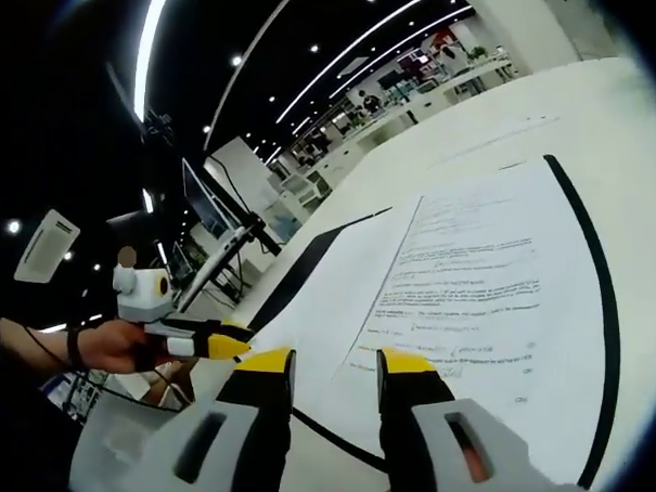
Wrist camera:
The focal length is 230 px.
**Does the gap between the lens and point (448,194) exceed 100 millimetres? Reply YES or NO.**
YES.

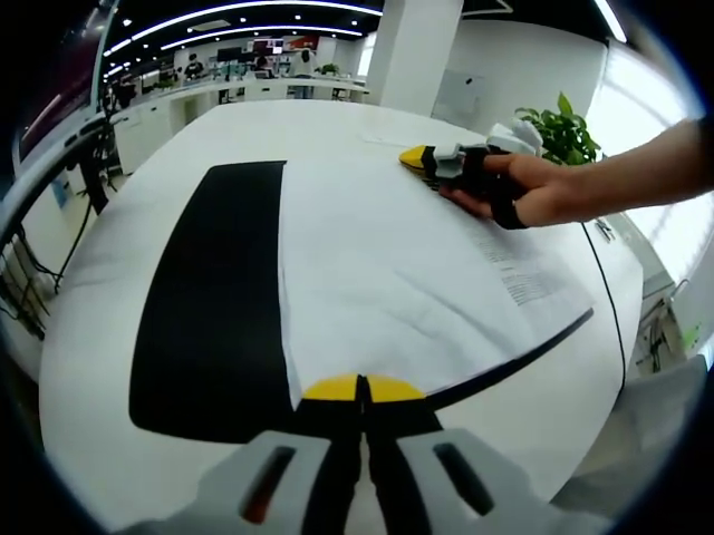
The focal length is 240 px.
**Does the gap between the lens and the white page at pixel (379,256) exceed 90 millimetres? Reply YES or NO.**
YES.

